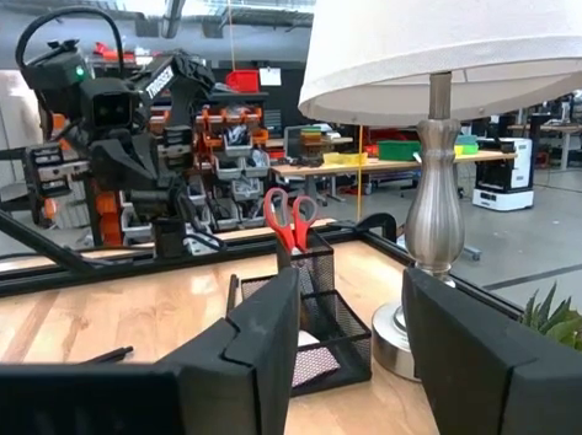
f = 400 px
### How much left-right adjustment before the fingers are lined up with the organizer seen at (313, 315)?
1.0 cm to the left

### Looking down the gripper's axis, how far ahead of the tips is the organizer seen at (313, 315)?
30.5 cm

